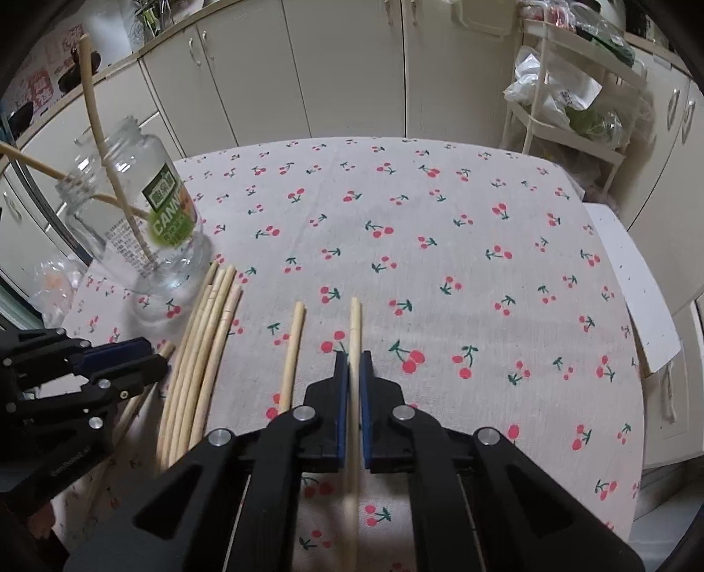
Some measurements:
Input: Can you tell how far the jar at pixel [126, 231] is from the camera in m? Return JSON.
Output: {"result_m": 0.110}
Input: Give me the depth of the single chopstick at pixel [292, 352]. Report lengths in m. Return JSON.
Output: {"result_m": 0.135}
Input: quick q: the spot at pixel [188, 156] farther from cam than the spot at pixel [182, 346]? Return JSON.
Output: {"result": true}
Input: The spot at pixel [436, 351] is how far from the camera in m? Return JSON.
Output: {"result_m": 0.127}
